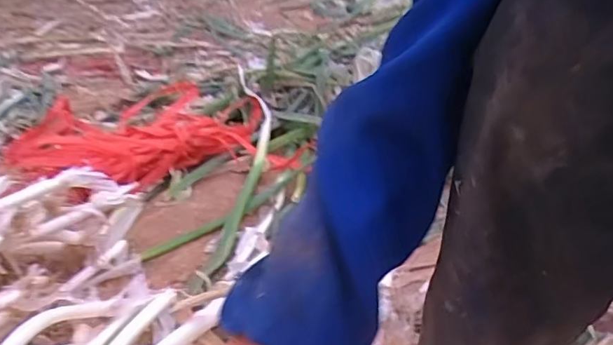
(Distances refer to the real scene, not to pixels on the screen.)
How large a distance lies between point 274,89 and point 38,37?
100.1cm

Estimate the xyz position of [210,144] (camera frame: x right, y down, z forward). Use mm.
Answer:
(-173, -52, 978)

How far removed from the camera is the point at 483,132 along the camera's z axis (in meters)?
0.245

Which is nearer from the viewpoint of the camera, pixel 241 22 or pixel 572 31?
pixel 572 31

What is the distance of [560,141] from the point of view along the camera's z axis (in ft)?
0.717

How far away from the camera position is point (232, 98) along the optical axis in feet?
3.724

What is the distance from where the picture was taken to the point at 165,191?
0.914 metres

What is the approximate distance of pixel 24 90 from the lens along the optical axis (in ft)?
4.261

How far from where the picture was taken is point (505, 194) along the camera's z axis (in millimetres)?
257

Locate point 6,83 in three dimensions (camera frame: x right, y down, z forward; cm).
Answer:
(-72.2, -21.7, 133.0)

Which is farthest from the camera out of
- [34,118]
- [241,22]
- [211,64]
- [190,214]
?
[241,22]

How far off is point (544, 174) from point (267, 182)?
0.745 meters

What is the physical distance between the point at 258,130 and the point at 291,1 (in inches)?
54.11

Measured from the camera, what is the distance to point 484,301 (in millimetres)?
300

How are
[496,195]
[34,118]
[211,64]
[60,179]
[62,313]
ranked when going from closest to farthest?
[496,195] < [62,313] < [60,179] < [34,118] < [211,64]

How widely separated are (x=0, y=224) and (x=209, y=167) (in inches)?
16.36

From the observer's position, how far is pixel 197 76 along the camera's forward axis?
137.8 centimetres

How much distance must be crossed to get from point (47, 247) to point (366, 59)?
2.279ft

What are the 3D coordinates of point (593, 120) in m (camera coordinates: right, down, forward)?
(0.115, -0.021, 0.204)

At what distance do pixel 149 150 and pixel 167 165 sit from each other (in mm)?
44

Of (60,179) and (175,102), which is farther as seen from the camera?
(175,102)

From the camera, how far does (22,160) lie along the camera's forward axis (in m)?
0.916

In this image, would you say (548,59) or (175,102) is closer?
(548,59)
